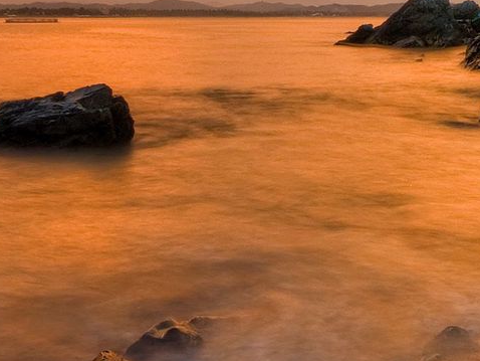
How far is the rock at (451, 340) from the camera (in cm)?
534.4
